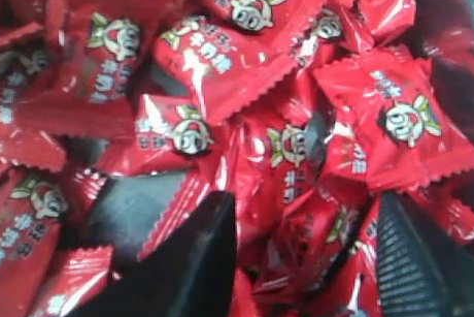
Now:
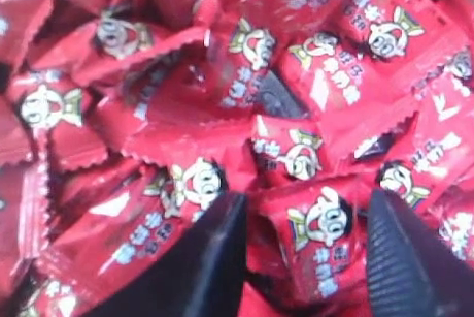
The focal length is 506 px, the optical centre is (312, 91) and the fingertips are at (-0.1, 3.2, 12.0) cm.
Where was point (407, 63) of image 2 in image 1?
[278, 32]
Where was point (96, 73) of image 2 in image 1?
out of view
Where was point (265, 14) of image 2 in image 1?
[117, 4]
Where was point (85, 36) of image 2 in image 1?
out of view
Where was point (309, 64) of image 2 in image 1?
[178, 44]
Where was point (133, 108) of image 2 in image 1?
out of view
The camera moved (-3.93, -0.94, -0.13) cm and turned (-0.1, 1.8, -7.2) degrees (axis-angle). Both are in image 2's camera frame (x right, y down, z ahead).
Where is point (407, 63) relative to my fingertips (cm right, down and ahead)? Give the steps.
In image 1: (278, 32)
Lens distortion: small
With the camera's turn undone = (278, 32) rotated by (0.1, -1.8, 7.2) degrees = (270, 26)
Disparity in x = 270 − 407 = -137 px
Pixels from centre = 270 − 312 = -42 px
Depth = (focal length × move right − pixels from centre × move ahead) / disparity = (506 × (-3.93) − (-42) × (-0.13)) / (-137) = (-1988.58 − 5.46) / (-137) = -1994.04 / (-137) = 14.6 cm
Right of the camera = (x − centre x) × depth / focal length = (407 − 312) × 14.6 / 506 = 2.7 cm
Down from the camera = (y − centre y) × depth / focal length = (63 − 91) × 14.6 / 506 = -0.8 cm
From the fingertips = (right, down, depth) − fingertips = (2.7, -0.8, 14.6) − (-0.1, 3.2, 12.0) = (2.8, -4.0, 2.6) cm
Would the fingertips close on that exact spot? no
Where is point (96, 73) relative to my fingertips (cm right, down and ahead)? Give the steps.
In image 1: out of view, so can't triangulate
Depth by eye ≈ 11.3 cm
Right of the camera = (x − centre x) × depth / focal length = (96 − 312) × 11.3 / 506 = -4.8 cm
Down from the camera = (y − centre y) × depth / focal length = (73 − 91) × 11.3 / 506 = -0.4 cm
From the fingertips = (right, down, depth) − fingertips = (-4.8, -0.4, 11.3) − (-0.1, 3.2, 12.0) = (-4.7, -3.6, -0.7) cm
Would the fingertips close on that exact spot? no
